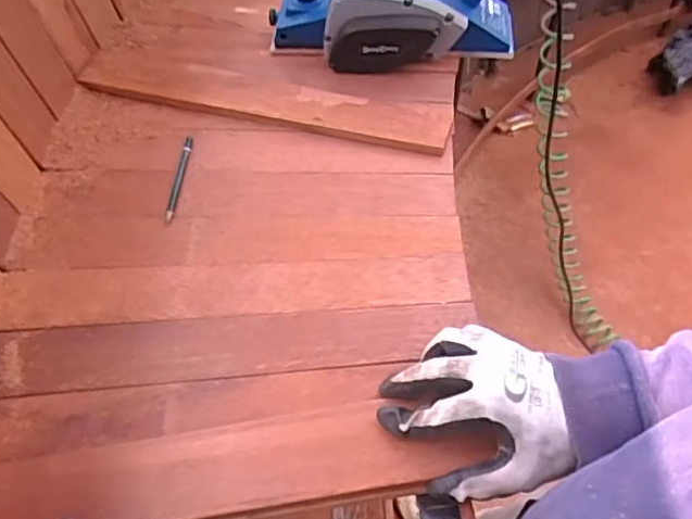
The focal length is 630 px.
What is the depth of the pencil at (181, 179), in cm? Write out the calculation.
Edge pixels: (190, 136), (167, 223)
Actual span across the line of sight ≈ 9.1 cm
Span in pixels = sqrt((190 - 167)^2 + (223 - 136)^2) = 90 px
Depth = focal length * actual span / span in pixels = 630 * 9.1 / 90 = 63.7 cm
